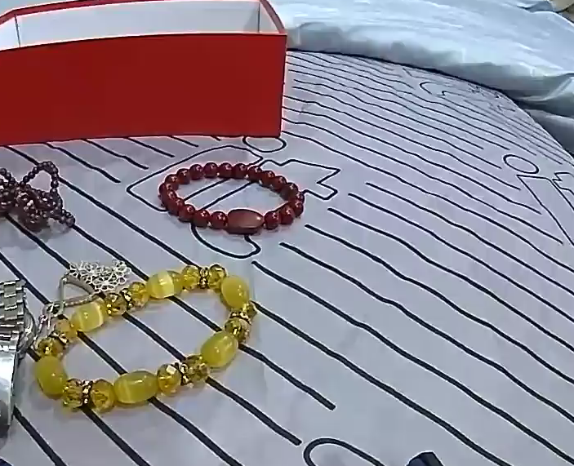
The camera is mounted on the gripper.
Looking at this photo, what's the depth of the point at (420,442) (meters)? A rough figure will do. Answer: around 0.15 m
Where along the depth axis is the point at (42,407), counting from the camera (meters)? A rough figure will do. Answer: around 0.14 m
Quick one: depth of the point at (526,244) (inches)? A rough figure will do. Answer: around 10 in
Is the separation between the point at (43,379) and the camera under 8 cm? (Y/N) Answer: N
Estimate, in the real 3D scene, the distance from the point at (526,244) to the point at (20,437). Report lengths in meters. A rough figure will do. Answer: around 0.24 m
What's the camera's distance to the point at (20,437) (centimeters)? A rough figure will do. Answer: around 13 cm
